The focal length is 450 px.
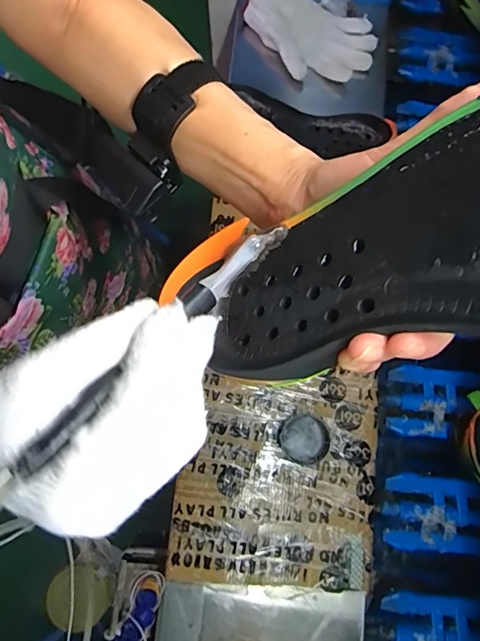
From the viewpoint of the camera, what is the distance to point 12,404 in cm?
18.9

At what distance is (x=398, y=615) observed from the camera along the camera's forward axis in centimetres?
55.9

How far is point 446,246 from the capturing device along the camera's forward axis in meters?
0.192

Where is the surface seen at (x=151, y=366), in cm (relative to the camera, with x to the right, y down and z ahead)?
(-3.8, 2.0, 19.3)

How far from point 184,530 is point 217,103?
18.53 inches

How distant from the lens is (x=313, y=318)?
0.227 m

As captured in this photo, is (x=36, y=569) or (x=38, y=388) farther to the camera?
(x=36, y=569)

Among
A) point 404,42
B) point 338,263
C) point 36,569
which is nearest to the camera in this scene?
point 338,263

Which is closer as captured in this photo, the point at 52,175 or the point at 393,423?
the point at 52,175

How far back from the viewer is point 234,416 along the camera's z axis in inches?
22.51

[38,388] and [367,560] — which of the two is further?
[367,560]

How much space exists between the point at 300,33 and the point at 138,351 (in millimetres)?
670

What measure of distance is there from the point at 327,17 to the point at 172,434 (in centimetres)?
71.9

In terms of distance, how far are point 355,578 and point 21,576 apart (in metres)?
0.990

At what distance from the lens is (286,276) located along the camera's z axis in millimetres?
244

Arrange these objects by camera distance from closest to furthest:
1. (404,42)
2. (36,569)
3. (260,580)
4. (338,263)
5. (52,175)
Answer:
(338,263) → (52,175) → (260,580) → (404,42) → (36,569)

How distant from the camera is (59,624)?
1.759 ft

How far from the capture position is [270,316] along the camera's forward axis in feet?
0.809

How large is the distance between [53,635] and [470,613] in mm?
957

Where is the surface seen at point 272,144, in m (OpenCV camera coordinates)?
(0.019, -0.104, 0.265)

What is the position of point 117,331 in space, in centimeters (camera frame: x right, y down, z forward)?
(-5.5, 0.5, 20.2)

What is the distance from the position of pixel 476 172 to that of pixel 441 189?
0.048 ft

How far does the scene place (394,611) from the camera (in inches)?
21.94
